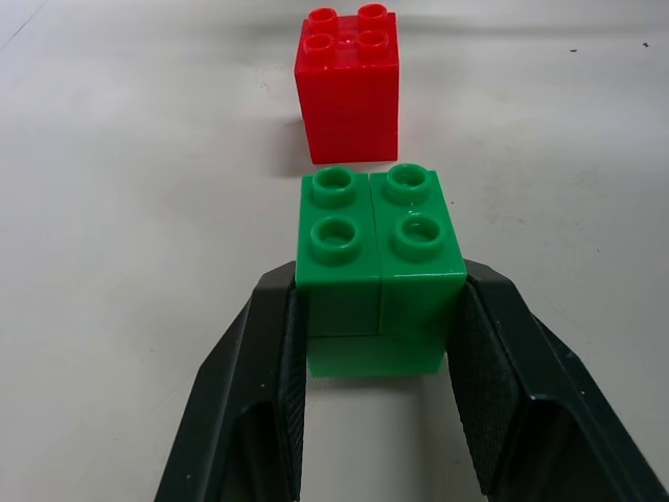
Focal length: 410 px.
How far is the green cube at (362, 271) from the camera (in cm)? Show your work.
True size ≈ 3.1 cm
Opposite edges: (296, 274), (465, 267)
Apparent size = √((465 - 296)² + (274 - 267)²) = 169 px
Depth = focal length · true size / apparent size = 410 · 3.1 / 169 = 7.5 cm
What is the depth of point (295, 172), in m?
0.14
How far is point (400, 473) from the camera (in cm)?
8.0
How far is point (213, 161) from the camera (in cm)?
14.5
